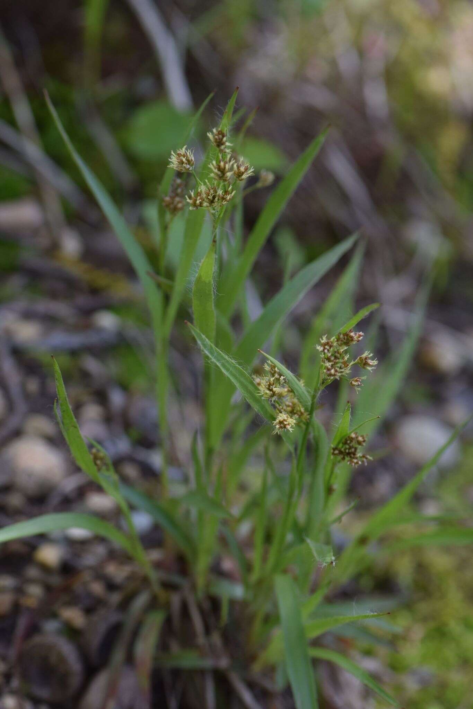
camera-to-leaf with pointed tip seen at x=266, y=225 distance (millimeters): 259
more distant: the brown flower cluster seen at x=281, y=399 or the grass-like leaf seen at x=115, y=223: grass-like leaf
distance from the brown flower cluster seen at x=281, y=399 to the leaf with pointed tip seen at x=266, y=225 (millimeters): 64
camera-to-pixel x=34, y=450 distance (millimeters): 344
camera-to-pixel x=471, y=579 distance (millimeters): 386
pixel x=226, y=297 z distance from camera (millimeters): 261
